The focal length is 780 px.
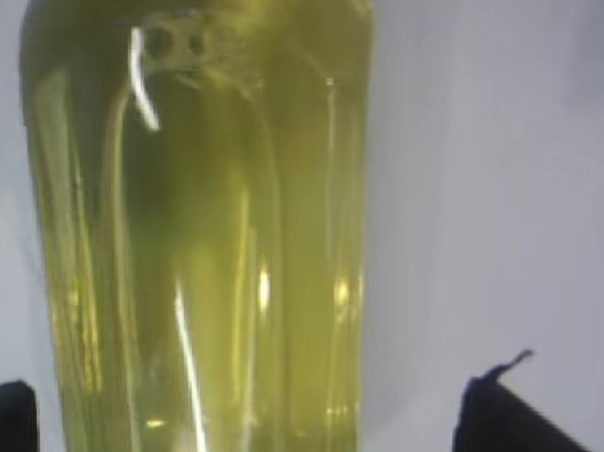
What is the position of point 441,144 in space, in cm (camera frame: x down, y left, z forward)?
(-1.9, -3.2, 18.6)

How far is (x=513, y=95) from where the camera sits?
0.598ft

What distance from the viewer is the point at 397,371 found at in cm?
21.0

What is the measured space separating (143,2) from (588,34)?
0.103m

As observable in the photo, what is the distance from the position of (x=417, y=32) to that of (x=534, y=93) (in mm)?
30

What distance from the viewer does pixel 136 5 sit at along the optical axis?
4.84 inches

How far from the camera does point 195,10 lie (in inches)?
4.85

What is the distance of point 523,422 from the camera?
10.5cm

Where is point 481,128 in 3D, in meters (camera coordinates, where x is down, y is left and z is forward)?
(-0.022, -0.041, 0.185)

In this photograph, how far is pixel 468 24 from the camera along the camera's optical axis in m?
0.176

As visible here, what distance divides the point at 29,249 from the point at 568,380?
142mm

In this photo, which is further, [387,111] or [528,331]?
[528,331]

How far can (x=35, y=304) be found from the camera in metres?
0.199

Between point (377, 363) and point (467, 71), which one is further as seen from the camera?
point (377, 363)

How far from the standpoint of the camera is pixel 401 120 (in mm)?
184

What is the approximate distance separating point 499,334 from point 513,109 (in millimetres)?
58

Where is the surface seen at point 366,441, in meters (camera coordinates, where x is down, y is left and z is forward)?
(0.059, -0.018, 0.218)

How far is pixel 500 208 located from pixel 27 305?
0.397ft

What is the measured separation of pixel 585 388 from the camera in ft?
0.697

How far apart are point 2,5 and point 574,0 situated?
0.124m

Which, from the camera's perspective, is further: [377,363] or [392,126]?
[377,363]
